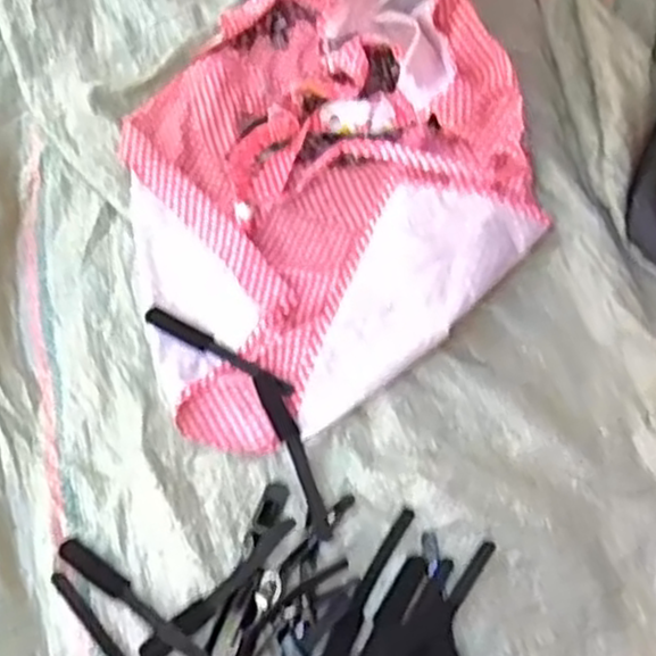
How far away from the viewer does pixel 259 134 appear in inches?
29.26

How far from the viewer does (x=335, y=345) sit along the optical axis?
660 millimetres

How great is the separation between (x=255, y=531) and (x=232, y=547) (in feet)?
0.063

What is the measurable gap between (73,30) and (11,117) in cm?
12.3

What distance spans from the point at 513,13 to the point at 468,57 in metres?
0.126

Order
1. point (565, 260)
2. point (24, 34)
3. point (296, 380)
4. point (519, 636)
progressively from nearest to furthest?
point (519, 636), point (296, 380), point (565, 260), point (24, 34)

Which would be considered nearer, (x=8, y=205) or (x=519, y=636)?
(x=519, y=636)

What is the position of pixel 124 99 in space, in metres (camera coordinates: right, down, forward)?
(-0.189, -0.212, 0.783)

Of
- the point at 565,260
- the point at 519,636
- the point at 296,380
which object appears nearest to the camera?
the point at 519,636

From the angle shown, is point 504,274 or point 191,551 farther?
point 504,274

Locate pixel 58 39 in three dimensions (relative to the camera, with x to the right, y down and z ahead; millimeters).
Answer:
(-261, -280, 814)

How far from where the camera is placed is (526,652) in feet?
1.935

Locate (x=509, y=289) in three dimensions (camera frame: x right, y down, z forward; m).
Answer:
(0.150, -0.032, 0.713)

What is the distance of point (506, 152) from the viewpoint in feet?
2.420

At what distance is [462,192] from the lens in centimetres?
72.0

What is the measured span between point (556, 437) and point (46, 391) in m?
0.394

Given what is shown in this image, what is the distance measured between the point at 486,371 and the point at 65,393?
0.327 metres

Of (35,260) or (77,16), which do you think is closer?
(35,260)

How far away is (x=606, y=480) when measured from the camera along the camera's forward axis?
2.111ft

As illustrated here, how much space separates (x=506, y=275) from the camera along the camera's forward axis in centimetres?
70.8

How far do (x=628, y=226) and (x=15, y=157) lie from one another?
537mm

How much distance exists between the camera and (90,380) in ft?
2.169

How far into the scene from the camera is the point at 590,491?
0.640 meters
